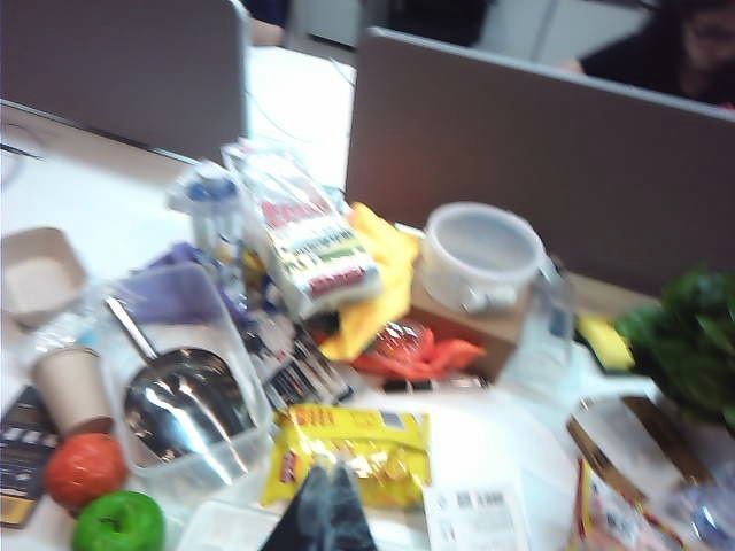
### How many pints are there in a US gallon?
There are eight pints in a US gallon.

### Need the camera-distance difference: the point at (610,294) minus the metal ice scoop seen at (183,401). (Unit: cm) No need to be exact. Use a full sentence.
The additional distance from the camera to the point at (610,294), beyond the metal ice scoop seen at (183,401), is 23 cm.

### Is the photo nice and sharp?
No, it looks rather blurry, and some of the white areas are very bright.

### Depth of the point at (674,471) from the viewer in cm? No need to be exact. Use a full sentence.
Measured from the camera, the point at (674,471) is 58 cm away.

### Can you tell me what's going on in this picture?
A cluttered white table in front of grey divider panels holds a metal scoop in a clear plastic container, a yellow packet, red and green round fruit-like items, cloths, tubs and leafy greenery, with a person partly visible in the background.

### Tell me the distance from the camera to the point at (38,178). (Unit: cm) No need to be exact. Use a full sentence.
Looking through the camera, the point at (38,178) is about 98 cm away.

